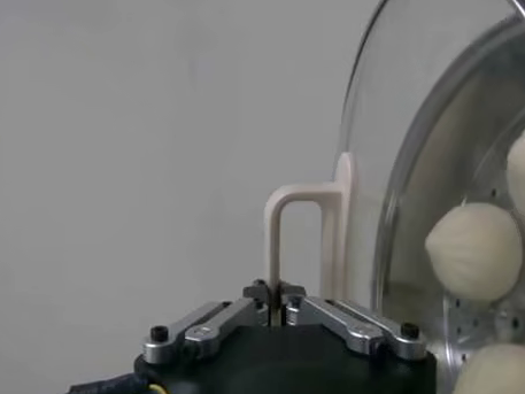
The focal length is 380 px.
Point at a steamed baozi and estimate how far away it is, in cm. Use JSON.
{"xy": [473, 252], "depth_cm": 27.4}
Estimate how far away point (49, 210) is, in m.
0.546
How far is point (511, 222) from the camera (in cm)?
27.6
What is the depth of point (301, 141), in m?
0.536
